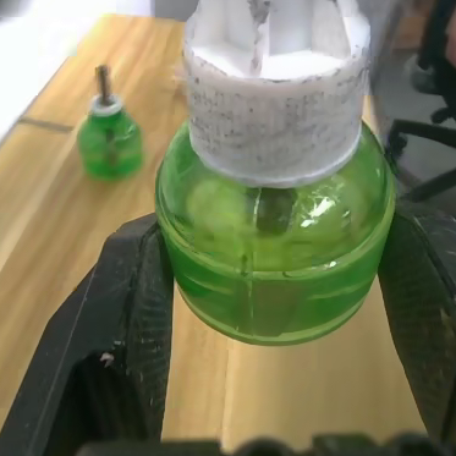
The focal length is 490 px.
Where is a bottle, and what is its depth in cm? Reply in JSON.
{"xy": [109, 137], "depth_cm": 32.6}
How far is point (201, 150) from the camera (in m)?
0.070
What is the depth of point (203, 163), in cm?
7.2
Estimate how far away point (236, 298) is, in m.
0.079
